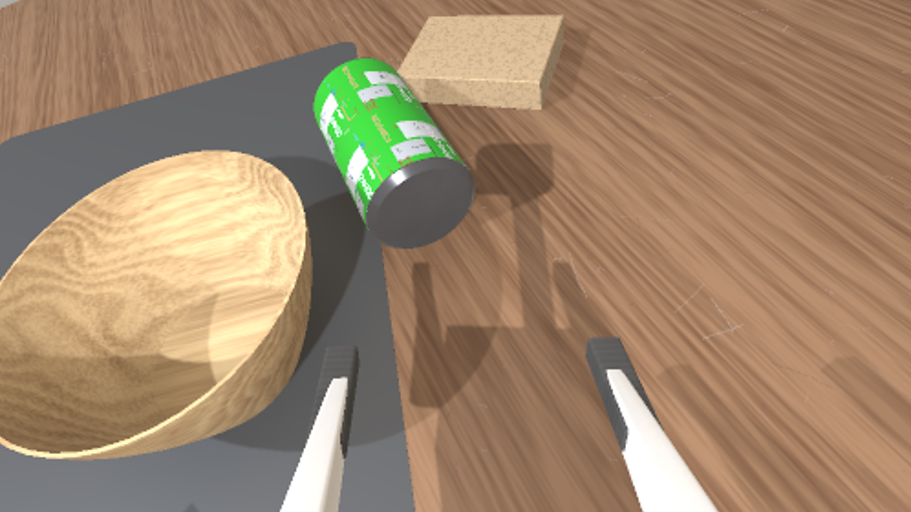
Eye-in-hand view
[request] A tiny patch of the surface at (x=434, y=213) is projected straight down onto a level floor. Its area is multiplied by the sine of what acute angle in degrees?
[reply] 0 deg
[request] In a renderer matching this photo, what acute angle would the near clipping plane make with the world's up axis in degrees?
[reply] 53 deg
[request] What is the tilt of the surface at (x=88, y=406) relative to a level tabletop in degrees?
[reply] 65 deg
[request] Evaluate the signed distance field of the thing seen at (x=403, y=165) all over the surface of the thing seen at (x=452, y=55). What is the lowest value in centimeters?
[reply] 2cm
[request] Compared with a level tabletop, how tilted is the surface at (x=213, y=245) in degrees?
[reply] 64 deg
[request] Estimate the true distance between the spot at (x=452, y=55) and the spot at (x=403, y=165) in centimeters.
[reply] 16cm
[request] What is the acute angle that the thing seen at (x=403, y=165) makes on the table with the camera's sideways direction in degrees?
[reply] 65 deg
